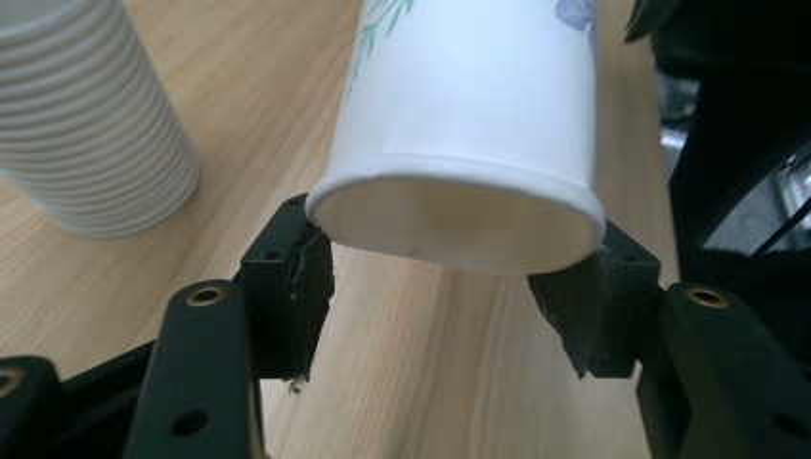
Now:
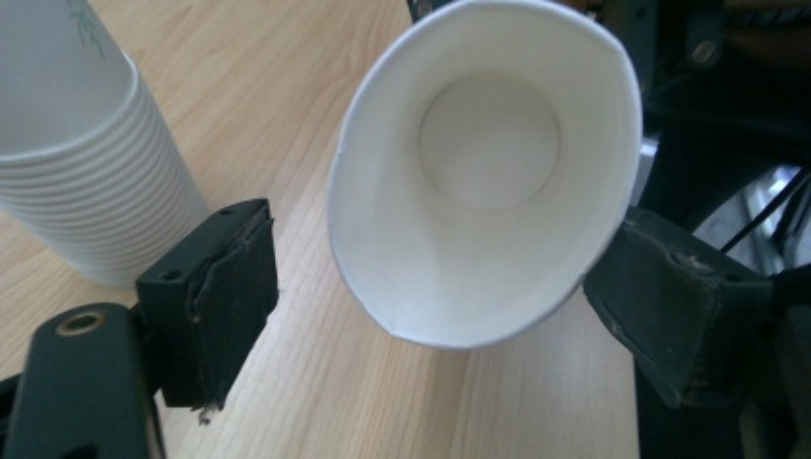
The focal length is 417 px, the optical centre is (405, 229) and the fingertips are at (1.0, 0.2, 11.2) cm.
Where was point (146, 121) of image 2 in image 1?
[111, 27]
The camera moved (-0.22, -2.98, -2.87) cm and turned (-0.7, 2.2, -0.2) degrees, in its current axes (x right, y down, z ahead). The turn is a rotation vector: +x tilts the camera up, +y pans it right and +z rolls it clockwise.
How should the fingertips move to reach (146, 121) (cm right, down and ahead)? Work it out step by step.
Match in image 1: (111, 27)
Lens distortion: small
Without the rotation = (111, 27) rotated by (0.7, -2.2, 0.2) degrees = (85, 14)
Disparity in y = 14 - 121 = -107 px
Pixels from centre = 14 - 229 = -215 px
Depth = (focal length * move down - pixels from centre * move ahead) / disparity = (417 * (-2.98) - (-215) * (-2.87)) / (-107) = (-1242.66 - 617.05) / (-107) = -1859.71 / (-107) = 17.4 cm
Right of the camera = (x - centre x) * depth / focal length = (146 - 405) * 17.4 / 417 = -10.8 cm
Down from the camera = (y - centre y) * depth / focal length = (121 - 229) * 17.4 / 417 = -4.5 cm
Offset = (right, down, depth) - fingertips = (-10.8, -4.5, 17.4) - (1.0, 0.2, 11.2) = (-11.8, -4.7, 6.2) cm
Between the fingers? no
